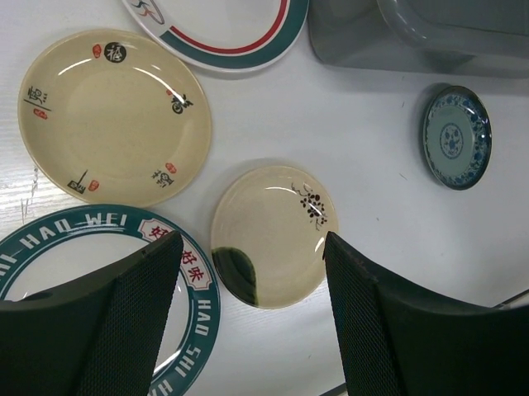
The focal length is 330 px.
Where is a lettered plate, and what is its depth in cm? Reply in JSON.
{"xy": [69, 243], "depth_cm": 26.6}
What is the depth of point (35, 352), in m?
0.057
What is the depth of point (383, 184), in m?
0.426
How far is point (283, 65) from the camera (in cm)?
35.6
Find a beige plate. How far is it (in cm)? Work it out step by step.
Position in the image: (114, 119)
Opposite edges: (106, 202), (123, 31)
Size in the image = √((123 - 106)² + (202 - 31)²) = 172 px
Physical size ≈ 14.7 cm
Depth = focal length × physical size / size in the image = 330 × 14.7 / 172 = 28.2 cm
